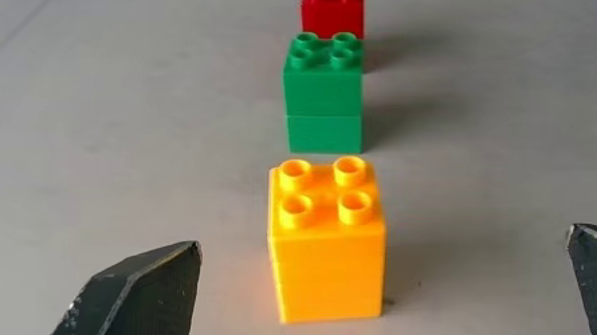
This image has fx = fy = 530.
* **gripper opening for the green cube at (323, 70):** 30 millimeters
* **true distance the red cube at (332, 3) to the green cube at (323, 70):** 63 millimeters
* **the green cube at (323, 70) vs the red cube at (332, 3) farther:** the red cube
